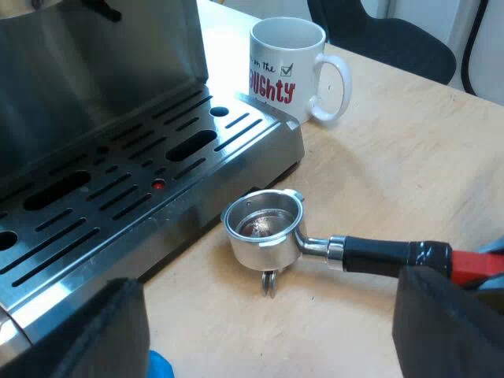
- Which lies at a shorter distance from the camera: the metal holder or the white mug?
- the metal holder
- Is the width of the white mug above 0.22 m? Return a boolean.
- false
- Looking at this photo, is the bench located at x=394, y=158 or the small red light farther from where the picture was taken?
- the bench
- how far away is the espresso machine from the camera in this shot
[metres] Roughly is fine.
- 0.41 m
